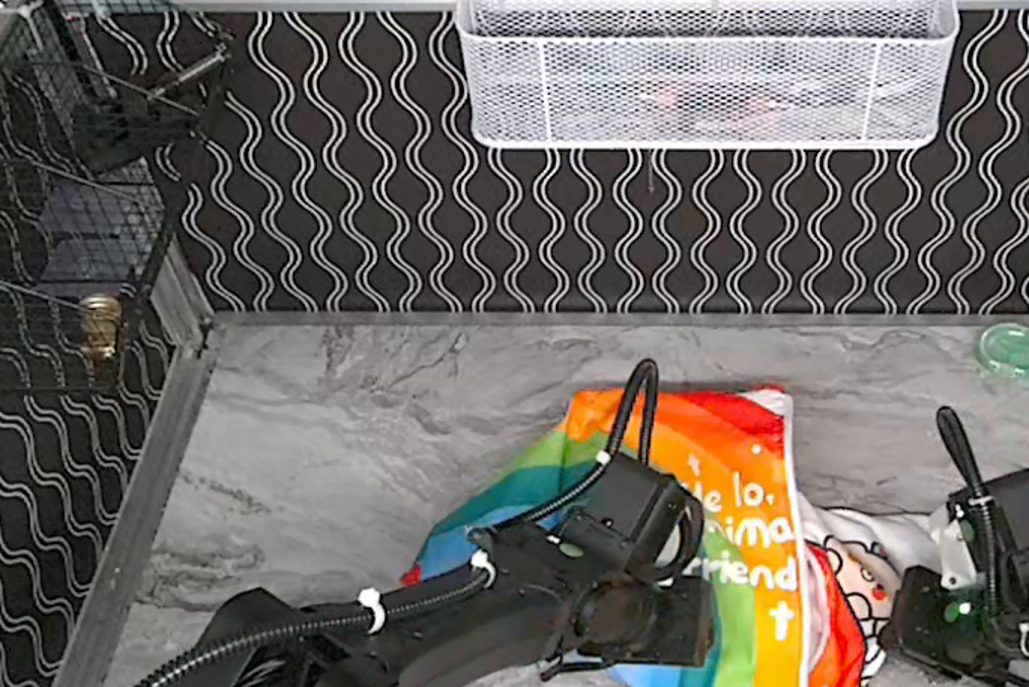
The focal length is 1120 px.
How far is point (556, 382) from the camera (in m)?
1.180
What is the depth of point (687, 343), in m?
1.202
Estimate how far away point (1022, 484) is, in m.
0.735
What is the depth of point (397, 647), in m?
0.535
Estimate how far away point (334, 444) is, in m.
1.124
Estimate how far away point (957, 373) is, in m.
1.188
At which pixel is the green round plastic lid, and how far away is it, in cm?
(1010, 346), 118.2 cm
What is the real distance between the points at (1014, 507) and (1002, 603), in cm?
7.3
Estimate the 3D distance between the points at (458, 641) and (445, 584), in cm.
4.6
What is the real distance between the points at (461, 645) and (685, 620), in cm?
28.2
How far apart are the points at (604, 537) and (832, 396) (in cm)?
48.2
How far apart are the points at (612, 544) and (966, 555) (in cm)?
24.1
